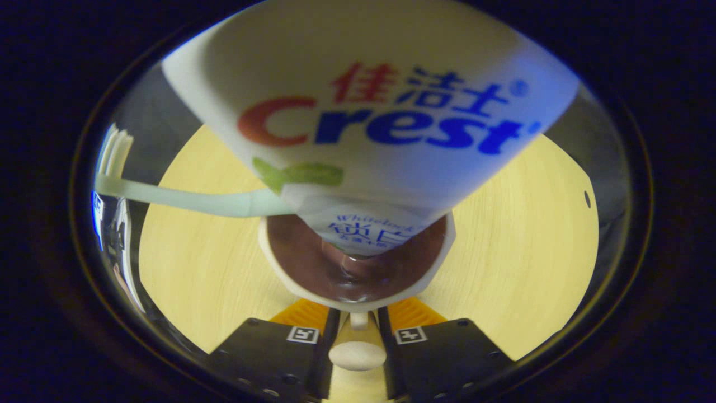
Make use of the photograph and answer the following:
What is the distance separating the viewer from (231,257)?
20.0 centimetres

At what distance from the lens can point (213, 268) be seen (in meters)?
0.198

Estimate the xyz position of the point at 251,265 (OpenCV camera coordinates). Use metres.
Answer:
(-0.143, 0.089, 0.194)

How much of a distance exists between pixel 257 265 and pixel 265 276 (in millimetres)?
22

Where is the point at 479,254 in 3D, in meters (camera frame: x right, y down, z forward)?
(0.150, 0.068, 0.182)

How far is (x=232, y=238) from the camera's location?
8.28 inches

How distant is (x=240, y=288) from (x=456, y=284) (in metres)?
0.283

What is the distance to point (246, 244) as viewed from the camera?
0.674 feet

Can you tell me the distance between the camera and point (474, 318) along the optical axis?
14.7 cm

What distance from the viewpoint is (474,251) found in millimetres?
184

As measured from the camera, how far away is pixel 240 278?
189 millimetres

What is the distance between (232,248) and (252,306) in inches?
3.89

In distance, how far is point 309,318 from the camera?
8.0cm

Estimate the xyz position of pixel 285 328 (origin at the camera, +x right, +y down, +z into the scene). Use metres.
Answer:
(-0.037, 0.068, 0.063)

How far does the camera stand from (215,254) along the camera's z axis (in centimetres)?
20.6
